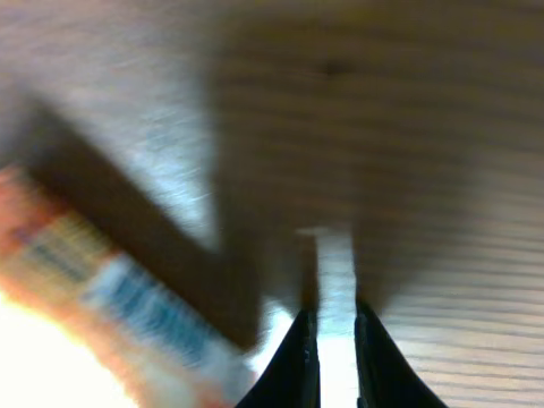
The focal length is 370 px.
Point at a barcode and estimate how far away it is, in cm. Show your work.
Location: (154, 315)
Endpoints: (106, 278), (204, 351)
Size in pixels = sqrt((204 - 106)^2 + (351 - 278)^2) = 122 px
True size: about 2.9 cm
Distance = focal length * true size / size in pixels = 370 * 2.9 / 122 = 8.8 cm
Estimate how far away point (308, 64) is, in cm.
7.0
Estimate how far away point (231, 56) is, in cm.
6.9
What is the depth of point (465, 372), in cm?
10.5
